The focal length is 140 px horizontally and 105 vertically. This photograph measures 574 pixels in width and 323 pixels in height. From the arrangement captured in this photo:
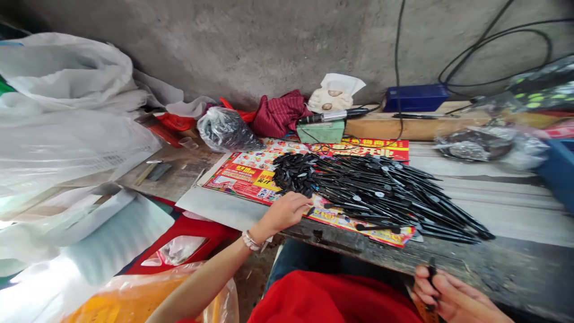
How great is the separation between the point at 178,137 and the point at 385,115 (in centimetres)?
89.7

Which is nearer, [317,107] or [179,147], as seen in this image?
[317,107]

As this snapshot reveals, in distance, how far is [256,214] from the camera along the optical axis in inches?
15.05

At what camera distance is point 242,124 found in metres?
0.504

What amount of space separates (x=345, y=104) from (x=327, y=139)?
17.0 cm

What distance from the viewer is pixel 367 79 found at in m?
0.462

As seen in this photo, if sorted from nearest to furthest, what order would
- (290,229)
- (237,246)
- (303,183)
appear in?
(237,246)
(290,229)
(303,183)

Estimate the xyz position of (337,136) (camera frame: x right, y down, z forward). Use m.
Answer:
(0.205, -0.110, 0.505)

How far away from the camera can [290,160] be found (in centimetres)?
47.8

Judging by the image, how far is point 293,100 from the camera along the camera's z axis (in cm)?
47.7

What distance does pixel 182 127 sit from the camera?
68.5 centimetres

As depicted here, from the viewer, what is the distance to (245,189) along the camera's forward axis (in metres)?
0.454

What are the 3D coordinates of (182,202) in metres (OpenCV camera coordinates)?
(-0.326, 0.188, 0.468)

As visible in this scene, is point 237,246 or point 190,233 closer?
point 237,246

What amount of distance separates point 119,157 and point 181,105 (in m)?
0.519

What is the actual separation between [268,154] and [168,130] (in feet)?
1.719

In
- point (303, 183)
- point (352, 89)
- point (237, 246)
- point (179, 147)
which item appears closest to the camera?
point (237, 246)

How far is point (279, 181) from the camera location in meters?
0.447

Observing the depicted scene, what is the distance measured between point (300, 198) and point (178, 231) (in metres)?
0.648

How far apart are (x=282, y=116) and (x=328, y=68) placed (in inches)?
10.13

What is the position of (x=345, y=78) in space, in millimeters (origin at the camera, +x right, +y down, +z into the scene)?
(214, -358, 465)

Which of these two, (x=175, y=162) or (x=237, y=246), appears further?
(x=175, y=162)

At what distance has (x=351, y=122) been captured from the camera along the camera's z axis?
490mm
